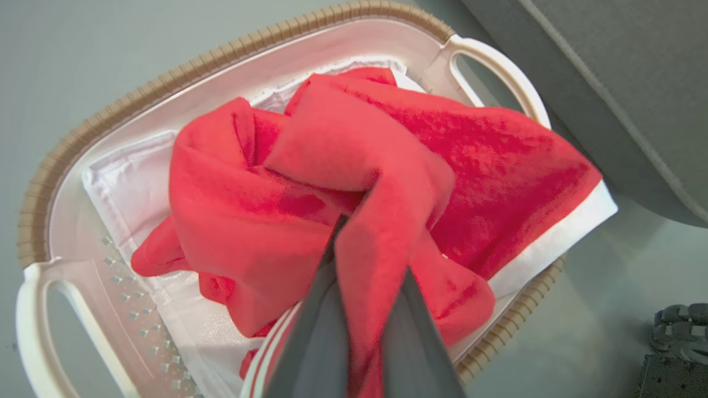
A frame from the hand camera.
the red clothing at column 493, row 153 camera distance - 0.19 metres.
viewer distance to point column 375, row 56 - 0.25 metres.
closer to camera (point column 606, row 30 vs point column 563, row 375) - Point column 606, row 30.
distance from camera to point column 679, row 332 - 0.29 metres.
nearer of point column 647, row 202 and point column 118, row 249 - Point column 118, row 249.
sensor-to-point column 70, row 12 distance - 0.33 metres.
